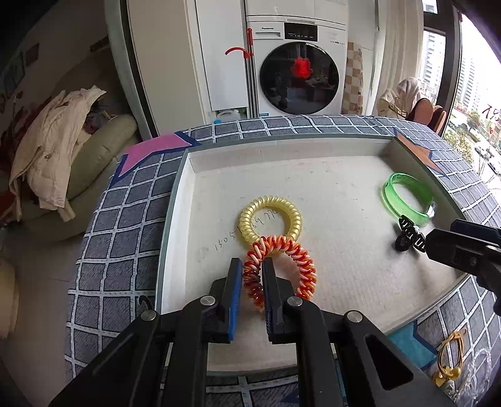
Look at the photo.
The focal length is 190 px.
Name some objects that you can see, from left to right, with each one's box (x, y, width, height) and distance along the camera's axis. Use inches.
- white shallow box: [156, 134, 310, 238]; 7.7 in
- yellow spiral hair tie: [239, 196, 63, 49]; 6.2 in
- black hair clip: [395, 215, 31, 38]; 5.0 in

